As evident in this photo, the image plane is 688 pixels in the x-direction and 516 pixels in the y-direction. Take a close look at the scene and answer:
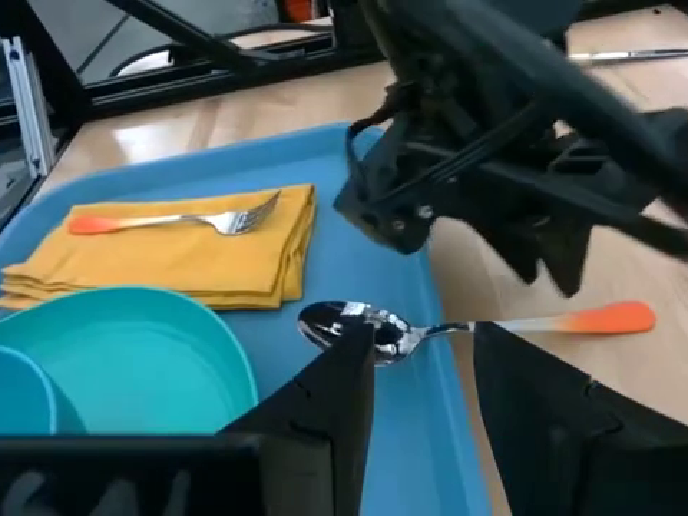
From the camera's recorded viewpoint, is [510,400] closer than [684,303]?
Yes

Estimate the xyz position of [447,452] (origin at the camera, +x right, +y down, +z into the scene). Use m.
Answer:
(0.048, 0.090, 0.212)

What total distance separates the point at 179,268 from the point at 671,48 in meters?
0.502

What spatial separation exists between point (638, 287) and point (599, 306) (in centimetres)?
2.8

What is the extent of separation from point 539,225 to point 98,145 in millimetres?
507

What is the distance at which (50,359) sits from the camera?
1.025ft

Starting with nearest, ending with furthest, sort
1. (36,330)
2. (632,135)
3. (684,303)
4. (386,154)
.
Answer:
(632,135)
(386,154)
(684,303)
(36,330)

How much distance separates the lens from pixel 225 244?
1.158ft

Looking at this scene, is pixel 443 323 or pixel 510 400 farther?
pixel 443 323

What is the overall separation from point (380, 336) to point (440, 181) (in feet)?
0.304

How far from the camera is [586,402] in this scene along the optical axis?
64 mm

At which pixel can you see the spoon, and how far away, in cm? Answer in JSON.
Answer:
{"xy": [396, 338], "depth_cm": 24.2}

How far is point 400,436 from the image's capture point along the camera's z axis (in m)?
0.234

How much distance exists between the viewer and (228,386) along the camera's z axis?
0.880ft

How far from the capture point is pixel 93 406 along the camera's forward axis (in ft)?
0.934

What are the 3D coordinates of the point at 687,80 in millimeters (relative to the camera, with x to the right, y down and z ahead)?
(310, -160, 395)

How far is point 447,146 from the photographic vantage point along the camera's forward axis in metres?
0.190

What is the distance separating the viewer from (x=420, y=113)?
20.4 centimetres
